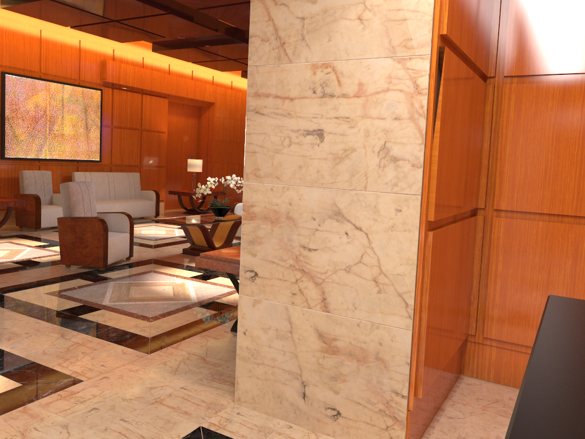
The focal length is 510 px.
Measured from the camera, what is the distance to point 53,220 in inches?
331

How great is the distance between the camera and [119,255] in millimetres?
5978

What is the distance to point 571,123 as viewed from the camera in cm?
287

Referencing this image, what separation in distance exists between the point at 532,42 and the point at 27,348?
146 inches

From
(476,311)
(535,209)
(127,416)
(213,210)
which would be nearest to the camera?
(127,416)

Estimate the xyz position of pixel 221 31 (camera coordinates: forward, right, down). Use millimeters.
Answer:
(8349, -1173, -2771)

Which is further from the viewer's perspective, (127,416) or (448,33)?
(127,416)

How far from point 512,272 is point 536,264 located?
0.14 metres

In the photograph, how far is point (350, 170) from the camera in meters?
2.34

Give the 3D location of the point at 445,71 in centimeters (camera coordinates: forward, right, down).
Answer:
(219, 66, -55)

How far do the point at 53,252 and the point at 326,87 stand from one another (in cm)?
546

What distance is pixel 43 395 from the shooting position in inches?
107

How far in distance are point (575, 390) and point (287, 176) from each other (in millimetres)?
2145

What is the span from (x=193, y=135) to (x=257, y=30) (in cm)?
1088

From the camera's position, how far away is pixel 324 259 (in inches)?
95.6

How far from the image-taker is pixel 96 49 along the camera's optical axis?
996cm

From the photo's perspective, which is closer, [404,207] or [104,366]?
[404,207]

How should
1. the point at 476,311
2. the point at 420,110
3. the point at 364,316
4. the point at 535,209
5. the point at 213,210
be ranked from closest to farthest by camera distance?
the point at 420,110 → the point at 364,316 → the point at 535,209 → the point at 476,311 → the point at 213,210

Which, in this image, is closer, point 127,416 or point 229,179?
point 127,416

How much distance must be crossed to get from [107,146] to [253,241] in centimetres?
863

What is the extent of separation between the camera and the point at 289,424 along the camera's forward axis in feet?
8.37

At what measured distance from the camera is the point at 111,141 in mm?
10476

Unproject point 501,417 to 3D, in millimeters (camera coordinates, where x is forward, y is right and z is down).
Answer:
(2726, 1124, 1175)
